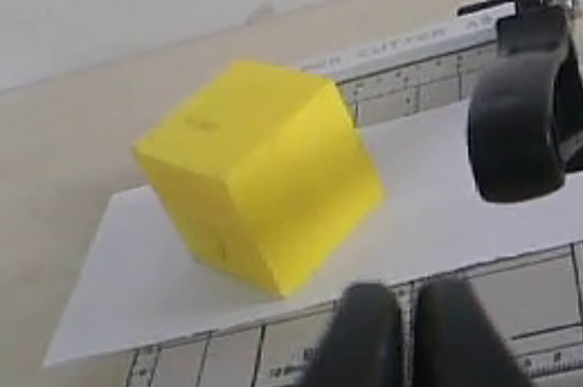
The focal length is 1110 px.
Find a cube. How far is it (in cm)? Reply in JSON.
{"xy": [262, 172], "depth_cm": 39.7}
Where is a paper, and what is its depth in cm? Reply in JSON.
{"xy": [140, 291], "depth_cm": 45.0}
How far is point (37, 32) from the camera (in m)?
0.716
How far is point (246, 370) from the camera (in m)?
0.392
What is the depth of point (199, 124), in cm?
42.3
